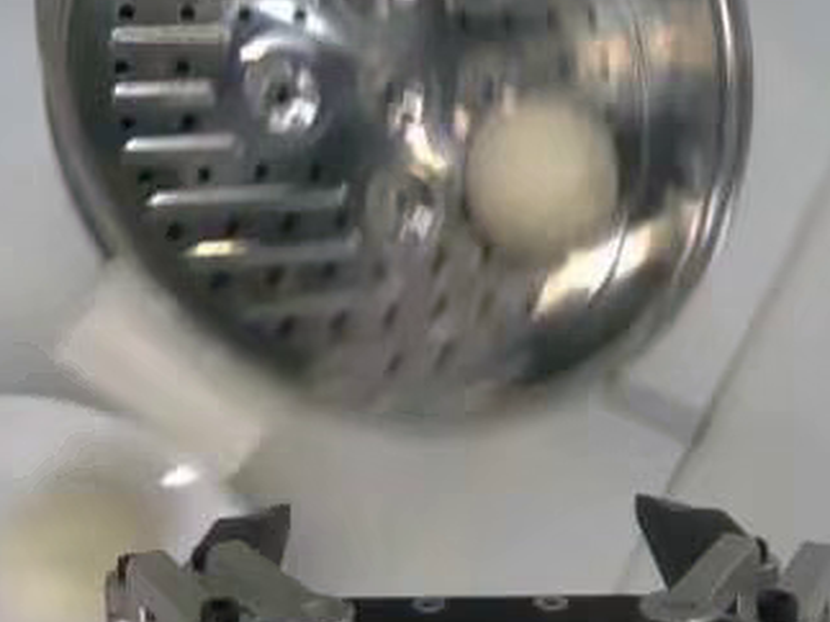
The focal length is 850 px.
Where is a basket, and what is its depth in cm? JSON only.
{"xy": [376, 122], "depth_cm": 39.3}
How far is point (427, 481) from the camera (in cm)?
55.0
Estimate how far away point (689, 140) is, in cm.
39.8
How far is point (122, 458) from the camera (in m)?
0.471
